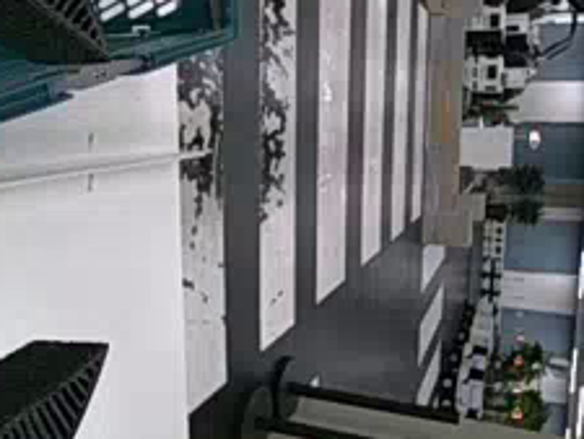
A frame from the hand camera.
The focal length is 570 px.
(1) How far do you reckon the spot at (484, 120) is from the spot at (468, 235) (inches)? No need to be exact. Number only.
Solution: 110
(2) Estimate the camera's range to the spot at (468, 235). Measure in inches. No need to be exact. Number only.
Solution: 263
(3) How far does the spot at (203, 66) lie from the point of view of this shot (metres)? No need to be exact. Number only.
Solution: 2.03
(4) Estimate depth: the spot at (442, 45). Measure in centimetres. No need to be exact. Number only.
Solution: 657
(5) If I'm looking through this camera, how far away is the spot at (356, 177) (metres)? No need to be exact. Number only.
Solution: 3.93
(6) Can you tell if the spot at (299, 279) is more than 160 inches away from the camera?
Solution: No.
